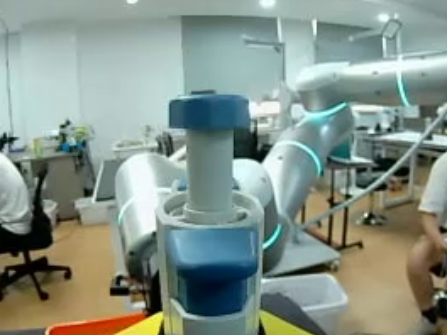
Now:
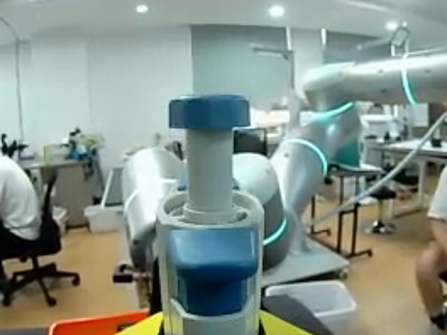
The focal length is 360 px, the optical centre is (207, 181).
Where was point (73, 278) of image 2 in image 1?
[65, 271]
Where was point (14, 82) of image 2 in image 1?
[3, 73]
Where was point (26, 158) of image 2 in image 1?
[16, 150]
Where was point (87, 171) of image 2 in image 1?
[77, 163]
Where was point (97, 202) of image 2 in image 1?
[88, 194]
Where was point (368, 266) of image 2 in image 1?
[359, 258]
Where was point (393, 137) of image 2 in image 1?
[384, 129]
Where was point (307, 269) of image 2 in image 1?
[298, 262]
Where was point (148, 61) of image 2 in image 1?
[138, 52]
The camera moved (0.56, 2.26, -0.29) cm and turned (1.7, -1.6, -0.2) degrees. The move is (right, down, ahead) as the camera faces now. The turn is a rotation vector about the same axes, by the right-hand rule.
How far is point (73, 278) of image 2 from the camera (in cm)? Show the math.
Same point in image 1: (65, 271)
Lens distortion: too large to triangulate
Depth by eye ~ 247.3 cm
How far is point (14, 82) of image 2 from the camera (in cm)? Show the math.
Same point in image 1: (3, 73)
Lens distortion: too large to triangulate
Depth by eye ~ 462.2 cm
